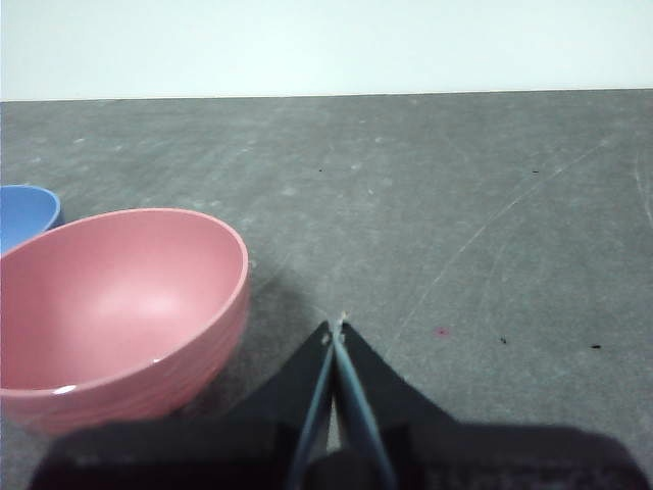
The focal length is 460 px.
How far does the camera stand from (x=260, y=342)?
0.299 meters

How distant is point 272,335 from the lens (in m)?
0.304

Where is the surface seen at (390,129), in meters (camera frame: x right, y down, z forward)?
(0.074, -0.152, 0.610)

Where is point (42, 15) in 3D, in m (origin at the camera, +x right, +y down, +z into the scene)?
(-0.491, -0.383, 0.771)

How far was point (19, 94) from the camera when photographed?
85.8 cm

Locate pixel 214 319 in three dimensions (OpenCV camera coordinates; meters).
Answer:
(-0.054, 0.034, 0.208)

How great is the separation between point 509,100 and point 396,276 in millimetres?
447

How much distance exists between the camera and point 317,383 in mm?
95

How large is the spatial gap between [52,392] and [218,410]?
0.328ft

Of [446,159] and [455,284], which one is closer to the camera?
[455,284]

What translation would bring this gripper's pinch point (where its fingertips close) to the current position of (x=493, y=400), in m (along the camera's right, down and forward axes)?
(0.086, 0.059, 0.117)

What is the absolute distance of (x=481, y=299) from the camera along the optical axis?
0.318 m

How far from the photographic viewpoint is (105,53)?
0.790 meters

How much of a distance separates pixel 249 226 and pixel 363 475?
36.6 cm

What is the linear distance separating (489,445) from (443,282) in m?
0.288

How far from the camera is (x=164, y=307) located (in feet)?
1.015

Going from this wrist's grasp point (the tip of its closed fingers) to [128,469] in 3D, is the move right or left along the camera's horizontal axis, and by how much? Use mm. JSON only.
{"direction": "left", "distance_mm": 23}

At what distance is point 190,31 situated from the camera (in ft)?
2.452

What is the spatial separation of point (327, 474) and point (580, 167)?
0.488 metres

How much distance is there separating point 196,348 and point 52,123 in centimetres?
69.6

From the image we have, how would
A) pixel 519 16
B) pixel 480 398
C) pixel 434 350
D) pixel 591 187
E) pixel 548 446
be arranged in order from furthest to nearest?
pixel 519 16, pixel 591 187, pixel 434 350, pixel 480 398, pixel 548 446

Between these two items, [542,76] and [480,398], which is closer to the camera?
[480,398]

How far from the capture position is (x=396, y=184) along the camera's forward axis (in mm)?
473

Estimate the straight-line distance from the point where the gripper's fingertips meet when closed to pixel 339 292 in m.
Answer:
0.202

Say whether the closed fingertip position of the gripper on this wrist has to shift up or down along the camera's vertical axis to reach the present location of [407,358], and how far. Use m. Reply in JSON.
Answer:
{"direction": "down", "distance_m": 0.044}

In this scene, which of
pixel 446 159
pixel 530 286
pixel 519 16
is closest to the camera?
pixel 530 286
